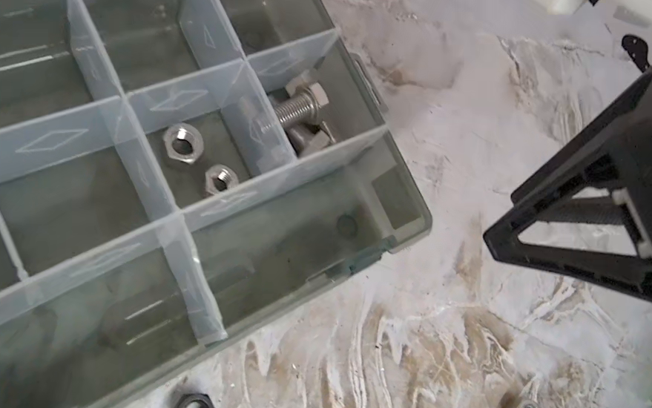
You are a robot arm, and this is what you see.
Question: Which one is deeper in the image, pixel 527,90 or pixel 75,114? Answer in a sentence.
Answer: Between pixel 75,114 and pixel 527,90, the greater distance from the camera belongs to pixel 527,90.

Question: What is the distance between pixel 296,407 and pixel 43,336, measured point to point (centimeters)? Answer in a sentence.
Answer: Pixel 296,407 and pixel 43,336 sit about 14.7 cm from each other.

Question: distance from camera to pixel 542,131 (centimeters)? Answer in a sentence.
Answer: The distance from the camera to pixel 542,131 is 46.9 cm.

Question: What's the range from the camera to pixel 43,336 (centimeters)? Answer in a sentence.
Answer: The z-distance from the camera to pixel 43,336 is 24.6 cm.

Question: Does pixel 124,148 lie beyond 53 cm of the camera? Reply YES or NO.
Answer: NO.

